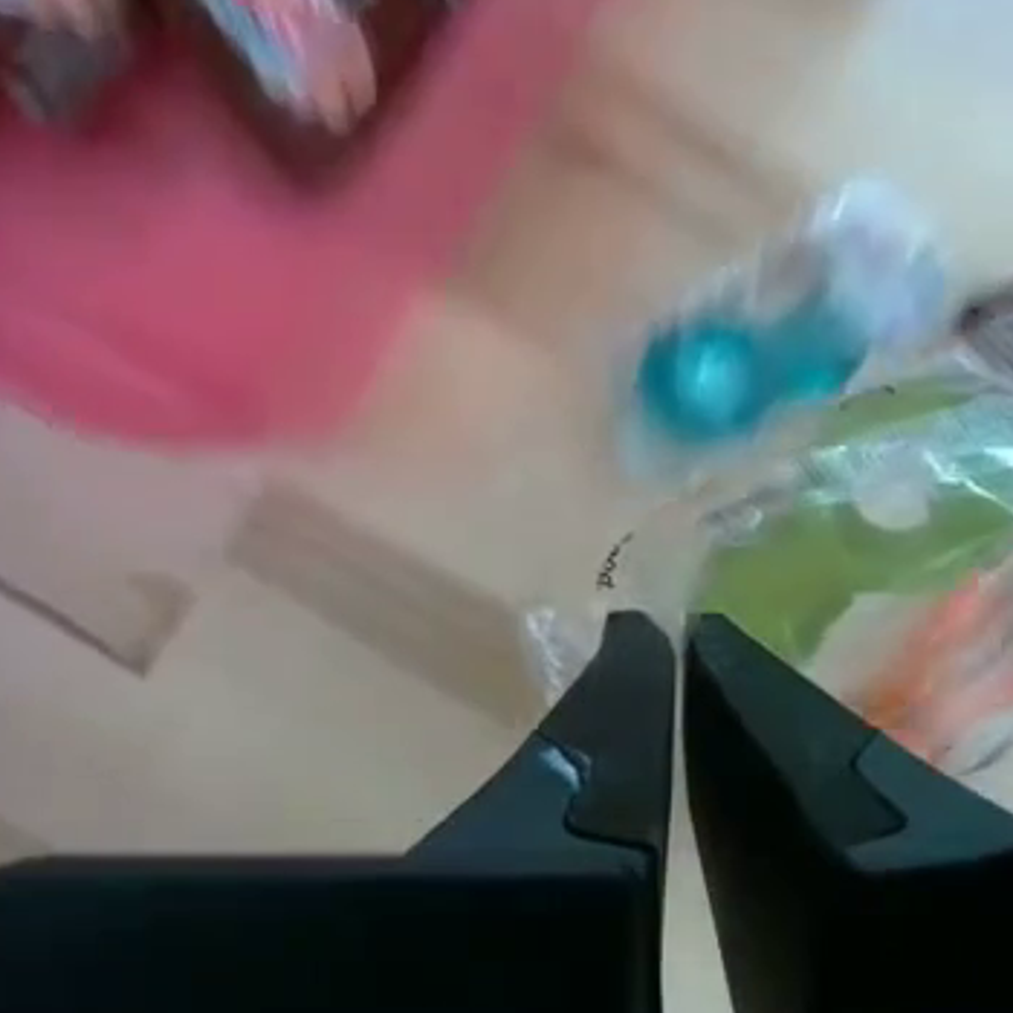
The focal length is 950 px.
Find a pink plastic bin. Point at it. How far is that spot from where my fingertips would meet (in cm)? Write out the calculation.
Where the fingertips would meet: pixel (693, 667), depth ≈ 10.9 cm
Pink plastic bin: pixel (166, 296), depth ≈ 17.9 cm
Ahead = object depth - fingertip depth = 17.9 - 10.9 = 7.0 cm
Right of the fingertips ≈ -9.4 cm
Down from the fingertips ≈ -5.9 cm
Distance = √(ahead² + right² + down²) = √(7.0² + (-9.4)² + (-5.9)²) = 13.1 cm
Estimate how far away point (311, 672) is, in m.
0.174
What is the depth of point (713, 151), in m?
0.187
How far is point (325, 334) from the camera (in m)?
0.180
